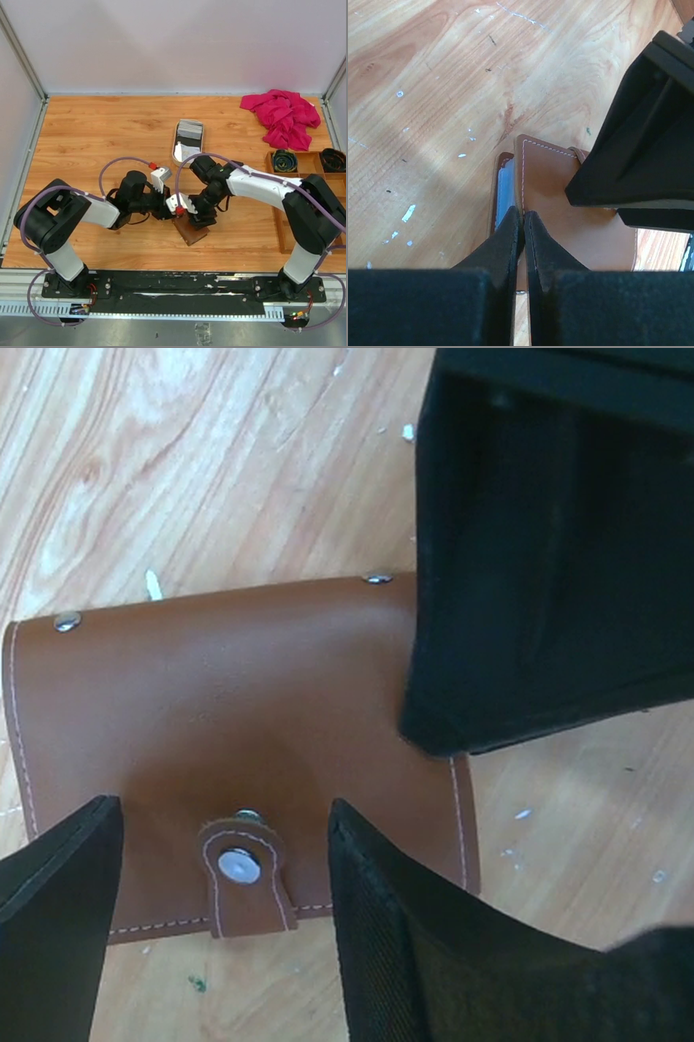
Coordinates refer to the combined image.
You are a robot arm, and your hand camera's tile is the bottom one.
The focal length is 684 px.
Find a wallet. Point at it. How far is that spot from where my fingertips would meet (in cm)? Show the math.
Where the fingertips would meet: pixel (218, 814), depth ~ 14.9 cm
Wallet: pixel (214, 687), depth ~ 15.1 cm
Forward = object depth - fingertip depth = 15.1 - 14.9 = 0.2 cm
Right of the fingertips ~ -0.1 cm
Down from the fingertips ~ -2.8 cm
Total distance = sqrt(forward**2 + right**2 + down**2) = sqrt(0.2**2 + (-0.1)**2 + (-2.8)**2) = 2.8 cm
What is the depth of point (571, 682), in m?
0.113
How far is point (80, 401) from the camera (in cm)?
16.3
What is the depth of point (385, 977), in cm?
8.2
